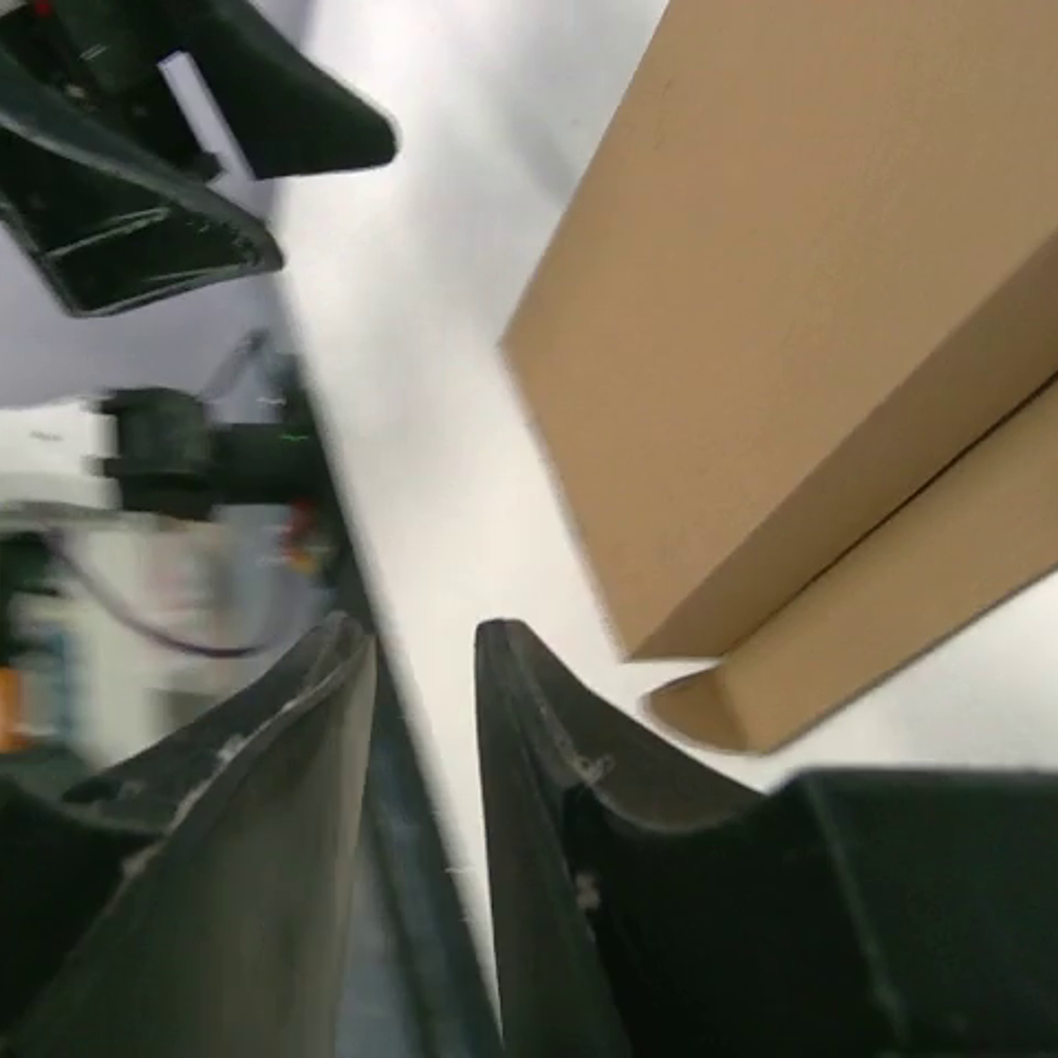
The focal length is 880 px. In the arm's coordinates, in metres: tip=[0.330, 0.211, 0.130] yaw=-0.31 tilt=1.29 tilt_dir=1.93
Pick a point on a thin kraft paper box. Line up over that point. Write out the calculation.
Thin kraft paper box: at (1054, 479)
Going straight down, the gripper lands at: (913, 601)
Gap right in the image ≈ 0.030 m
Gap up in the image ≈ 0.027 m
Image right, in the arm's axes = (cos(yaw), sin(yaw)) = (cos(-0.31), sin(-0.31)) = (0.952, -0.305)
Image up, in the arm's axes = (-sin(yaw), cos(yaw)) = (0.305, 0.952)
Move = gap right * image right + gap up * image up = 0.030 * (0.952, -0.305) + 0.027 * (0.305, 0.952) = (0.037, 0.017) m
New position = tip + move = (0.330, 0.211) + (0.037, 0.017) = (0.367, 0.228) m
Length of the move = sqrt(0.037^2 + 0.017^2) = 0.041 m
Lined up before moving (within 0.02 m)? 0.041 >= 0.02, so no
